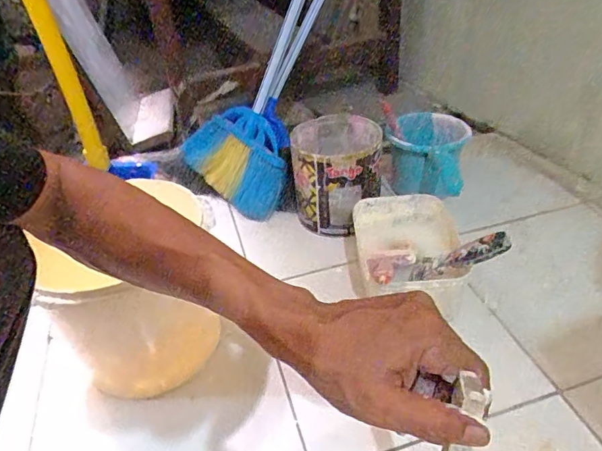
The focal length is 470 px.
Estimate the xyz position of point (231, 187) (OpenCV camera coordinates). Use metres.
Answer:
(-0.131, -0.072, 0.893)

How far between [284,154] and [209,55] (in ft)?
1.381

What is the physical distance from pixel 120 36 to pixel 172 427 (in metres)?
1.031

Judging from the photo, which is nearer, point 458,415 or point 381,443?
point 458,415

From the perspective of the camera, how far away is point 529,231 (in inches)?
30.65

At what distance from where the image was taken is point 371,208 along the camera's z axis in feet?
2.393

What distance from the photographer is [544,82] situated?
0.892m

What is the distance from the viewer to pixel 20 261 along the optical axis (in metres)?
0.334

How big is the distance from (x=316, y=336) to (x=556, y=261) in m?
0.566

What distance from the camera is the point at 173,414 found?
547 mm

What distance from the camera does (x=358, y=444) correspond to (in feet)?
1.661

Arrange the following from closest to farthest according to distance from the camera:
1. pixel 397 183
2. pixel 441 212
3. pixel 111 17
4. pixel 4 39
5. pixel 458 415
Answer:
1. pixel 458 415
2. pixel 441 212
3. pixel 397 183
4. pixel 4 39
5. pixel 111 17

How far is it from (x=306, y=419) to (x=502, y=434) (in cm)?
20.7

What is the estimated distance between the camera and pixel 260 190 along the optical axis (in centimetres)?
86.7

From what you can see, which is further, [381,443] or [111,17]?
[111,17]

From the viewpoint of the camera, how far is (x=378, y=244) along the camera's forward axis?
75.9 cm

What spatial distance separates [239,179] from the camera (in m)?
0.884

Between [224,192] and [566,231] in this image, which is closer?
[566,231]

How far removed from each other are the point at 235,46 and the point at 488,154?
0.585 m

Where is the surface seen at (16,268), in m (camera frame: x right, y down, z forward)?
(-0.197, 0.030, 0.331)

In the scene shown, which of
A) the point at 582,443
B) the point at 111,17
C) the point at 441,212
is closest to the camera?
the point at 582,443

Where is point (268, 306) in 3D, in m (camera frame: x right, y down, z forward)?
(-0.021, 0.052, 0.307)

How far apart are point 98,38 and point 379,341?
1.049m
